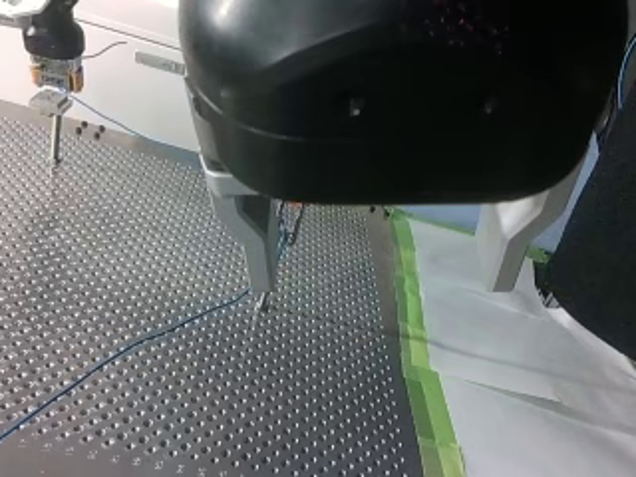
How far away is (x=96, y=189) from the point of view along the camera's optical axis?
913mm

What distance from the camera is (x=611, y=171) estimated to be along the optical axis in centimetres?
104.6

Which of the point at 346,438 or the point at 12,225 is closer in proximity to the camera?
the point at 346,438

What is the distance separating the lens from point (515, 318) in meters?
0.980

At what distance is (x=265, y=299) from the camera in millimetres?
809

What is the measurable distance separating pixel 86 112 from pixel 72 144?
0.582 metres

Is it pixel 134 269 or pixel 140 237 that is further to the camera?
pixel 140 237

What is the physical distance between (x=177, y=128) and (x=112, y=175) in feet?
2.065

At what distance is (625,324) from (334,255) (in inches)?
19.67

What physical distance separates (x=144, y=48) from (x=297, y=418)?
110.1cm

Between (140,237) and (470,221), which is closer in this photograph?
(140,237)

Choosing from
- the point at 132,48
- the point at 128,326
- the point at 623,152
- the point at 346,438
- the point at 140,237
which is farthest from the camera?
the point at 132,48

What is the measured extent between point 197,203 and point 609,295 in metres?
0.701

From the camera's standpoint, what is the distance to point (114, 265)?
0.779m

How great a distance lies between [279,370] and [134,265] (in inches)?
9.54

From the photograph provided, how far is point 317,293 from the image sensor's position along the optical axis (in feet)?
2.819

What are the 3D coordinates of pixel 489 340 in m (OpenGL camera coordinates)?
(0.259, -0.155, -0.902)

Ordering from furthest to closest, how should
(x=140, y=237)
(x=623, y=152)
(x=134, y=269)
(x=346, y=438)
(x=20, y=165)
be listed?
1. (x=623, y=152)
2. (x=20, y=165)
3. (x=140, y=237)
4. (x=134, y=269)
5. (x=346, y=438)

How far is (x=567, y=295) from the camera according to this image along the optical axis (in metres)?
1.079

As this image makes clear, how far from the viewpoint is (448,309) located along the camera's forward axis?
93.4 centimetres

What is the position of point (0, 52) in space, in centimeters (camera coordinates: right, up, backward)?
(-74.6, 43.7, -146.0)

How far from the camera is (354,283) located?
0.907 m

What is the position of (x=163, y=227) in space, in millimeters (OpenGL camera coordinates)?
(-223, 16, -883)
